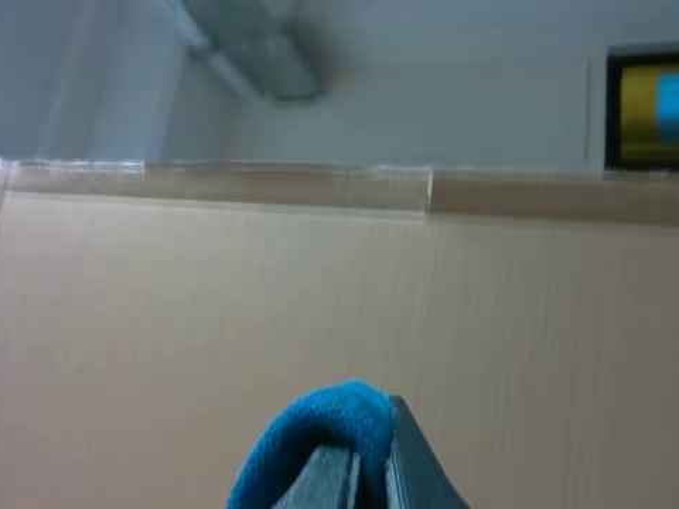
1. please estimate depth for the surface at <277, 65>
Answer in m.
2.147
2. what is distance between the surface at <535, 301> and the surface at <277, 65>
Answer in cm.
210.3
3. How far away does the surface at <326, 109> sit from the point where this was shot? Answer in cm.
220.4
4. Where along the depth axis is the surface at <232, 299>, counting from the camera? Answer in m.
0.386
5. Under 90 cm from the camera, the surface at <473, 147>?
no
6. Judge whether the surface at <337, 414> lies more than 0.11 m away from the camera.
no
